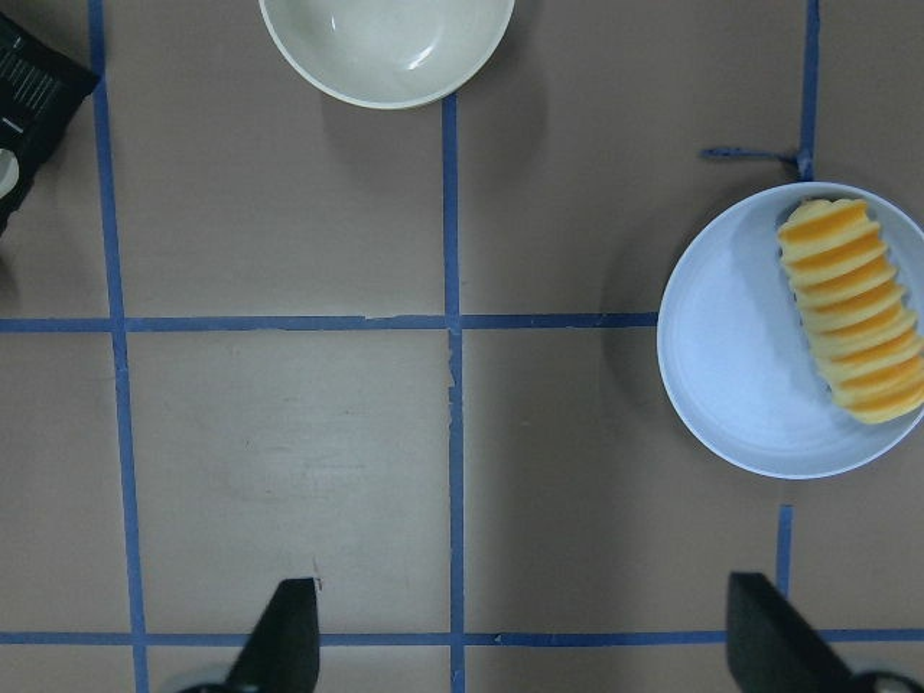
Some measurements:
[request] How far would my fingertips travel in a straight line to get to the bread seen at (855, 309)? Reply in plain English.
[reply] About 0.362 meters straight-line.
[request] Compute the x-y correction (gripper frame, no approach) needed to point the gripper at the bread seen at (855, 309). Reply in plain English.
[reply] Move the gripper 0.235 meters to the right and 0.054 meters up.
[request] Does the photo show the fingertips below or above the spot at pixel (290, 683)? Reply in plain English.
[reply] In the photo, the fingertips are above the spot at pixel (290, 683).
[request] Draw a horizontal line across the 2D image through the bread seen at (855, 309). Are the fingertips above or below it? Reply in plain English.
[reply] In the 2D image, the fingertips are below the bread seen at (855, 309).
